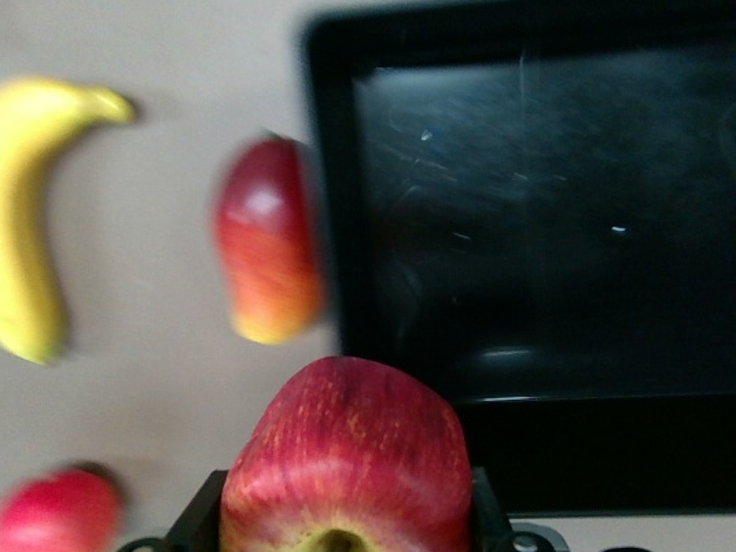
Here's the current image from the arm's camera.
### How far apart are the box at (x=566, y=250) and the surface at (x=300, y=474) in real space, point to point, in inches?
about 9.4 inches

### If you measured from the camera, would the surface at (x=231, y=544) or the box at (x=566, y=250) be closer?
the surface at (x=231, y=544)

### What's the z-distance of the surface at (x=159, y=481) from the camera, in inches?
about 16.2 inches

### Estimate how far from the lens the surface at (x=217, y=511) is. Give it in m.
about 0.137 metres

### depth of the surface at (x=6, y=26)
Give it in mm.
about 325 millimetres

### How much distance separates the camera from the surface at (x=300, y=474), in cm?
about 12.2 centimetres

